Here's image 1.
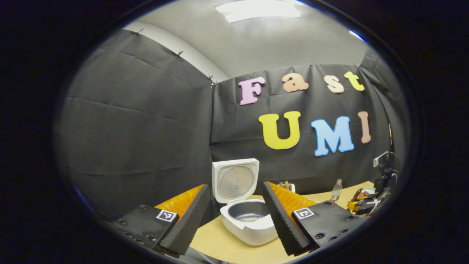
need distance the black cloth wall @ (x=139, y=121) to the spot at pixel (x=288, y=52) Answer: ~276.5 centimetres
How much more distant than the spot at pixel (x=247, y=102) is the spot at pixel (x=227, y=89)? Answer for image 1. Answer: That's about 19.1 centimetres.
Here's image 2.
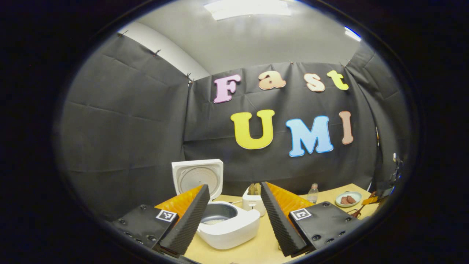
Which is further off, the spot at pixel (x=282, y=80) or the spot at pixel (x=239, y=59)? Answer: The spot at pixel (x=239, y=59).
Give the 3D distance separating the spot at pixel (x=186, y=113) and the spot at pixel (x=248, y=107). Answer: ~72.2 centimetres
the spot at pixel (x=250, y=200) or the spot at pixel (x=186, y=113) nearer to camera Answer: The spot at pixel (x=250, y=200) is nearer the lens.
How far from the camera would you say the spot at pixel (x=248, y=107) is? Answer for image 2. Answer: Roughly 98.2 centimetres.
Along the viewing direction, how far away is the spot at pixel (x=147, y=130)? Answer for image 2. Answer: Somewhere near 74.1 centimetres.
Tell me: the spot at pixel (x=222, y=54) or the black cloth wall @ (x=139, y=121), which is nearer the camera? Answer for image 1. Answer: The black cloth wall @ (x=139, y=121).
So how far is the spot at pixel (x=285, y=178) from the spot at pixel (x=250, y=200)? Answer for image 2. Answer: I get 37.7 centimetres.
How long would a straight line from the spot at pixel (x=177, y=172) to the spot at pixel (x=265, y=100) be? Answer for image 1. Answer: It's about 105.2 centimetres.
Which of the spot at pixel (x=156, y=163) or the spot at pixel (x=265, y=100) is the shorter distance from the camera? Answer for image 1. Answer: The closer one is the spot at pixel (x=156, y=163).
